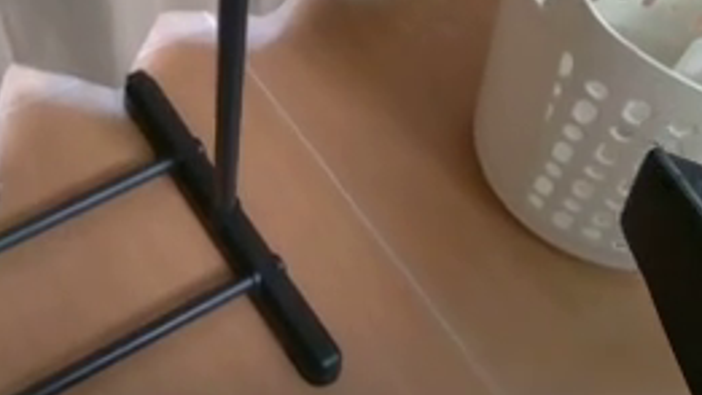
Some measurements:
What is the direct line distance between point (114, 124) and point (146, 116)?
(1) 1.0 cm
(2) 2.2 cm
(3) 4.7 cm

(3)

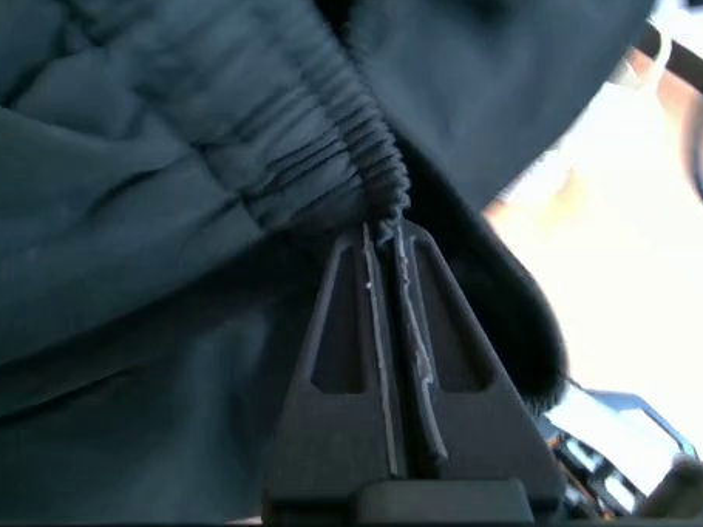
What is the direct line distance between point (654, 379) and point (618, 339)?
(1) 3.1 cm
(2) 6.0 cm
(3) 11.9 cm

(3)

